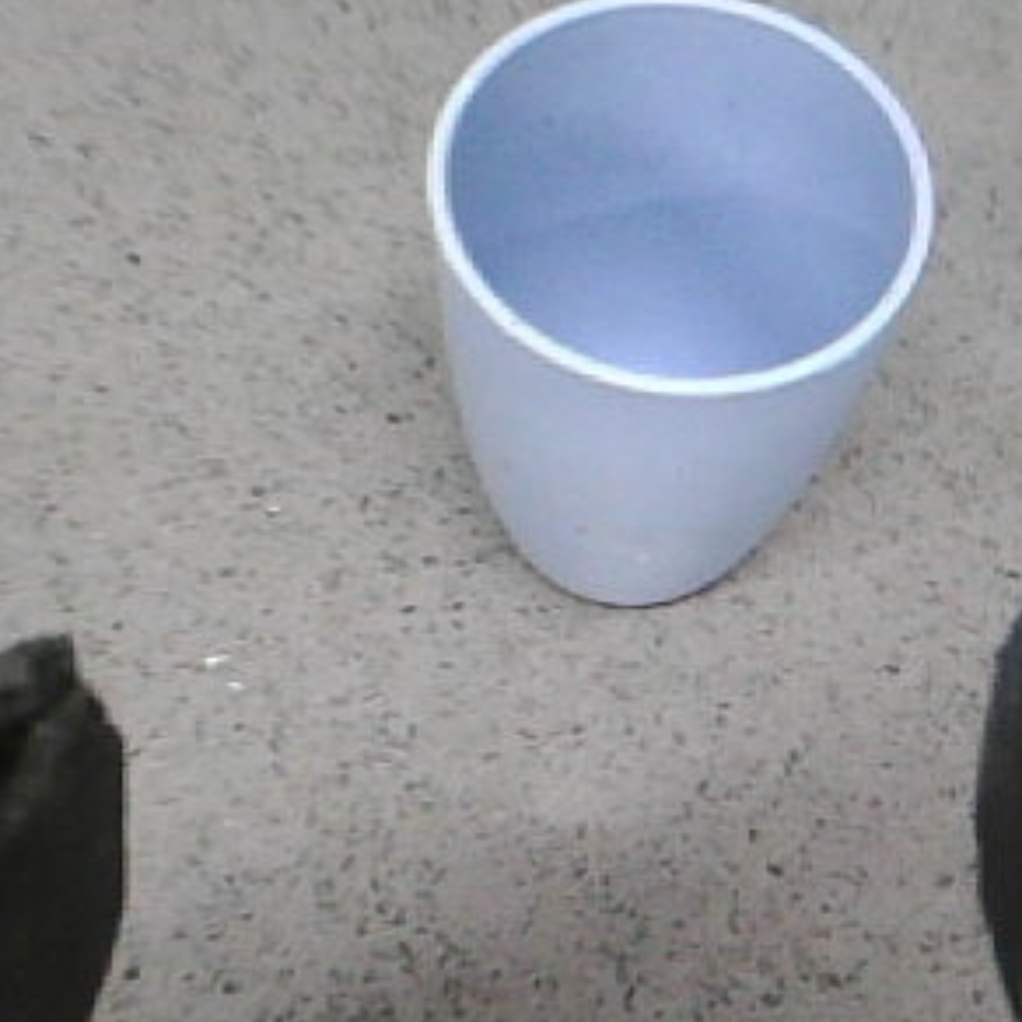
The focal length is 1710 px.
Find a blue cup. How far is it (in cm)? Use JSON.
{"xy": [684, 204], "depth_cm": 31.8}
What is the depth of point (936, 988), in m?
0.305
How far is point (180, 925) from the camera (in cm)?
30.3
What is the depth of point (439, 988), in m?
0.300
